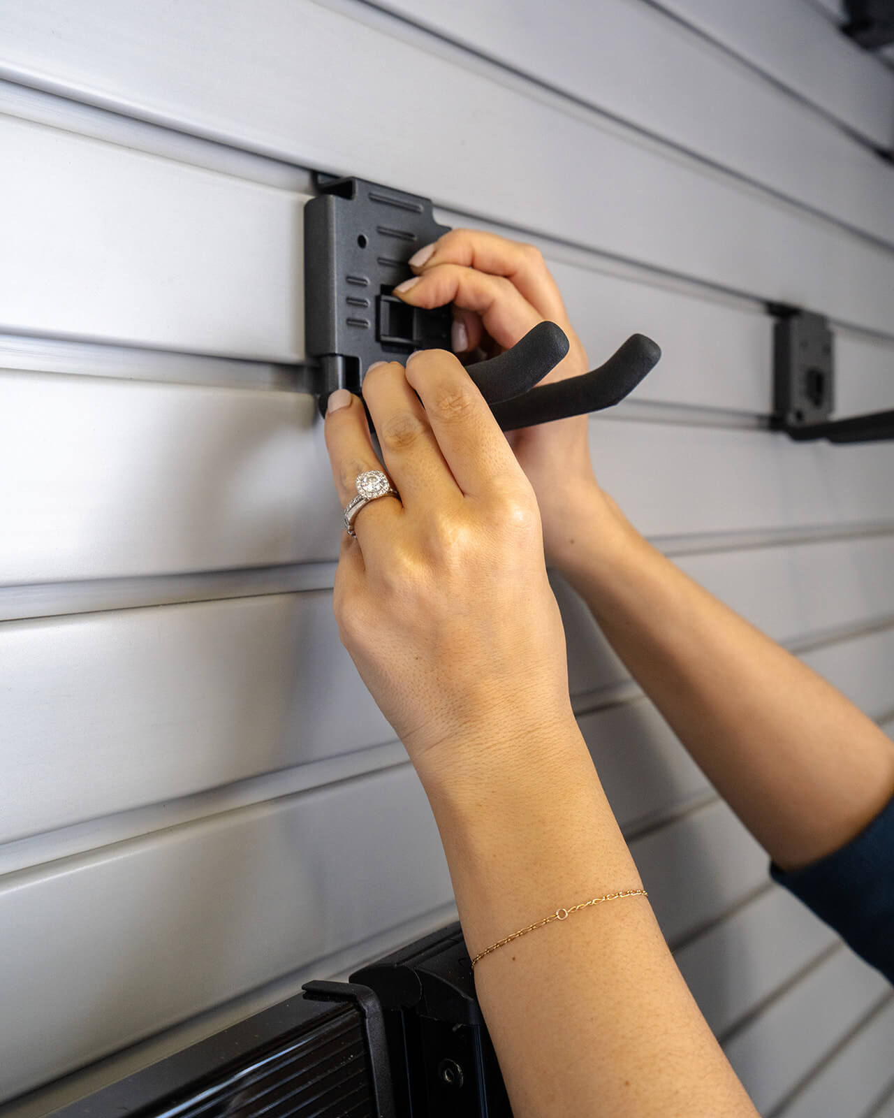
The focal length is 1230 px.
> Width across the diamond engagement ring, please. Reply in plain English.
Maybe 2.2 cm.
> Please tell me the depth of the foam grip on hook near (581, 388) as seen from the camera. Reply in plain English.
Depth: 42.3 cm.
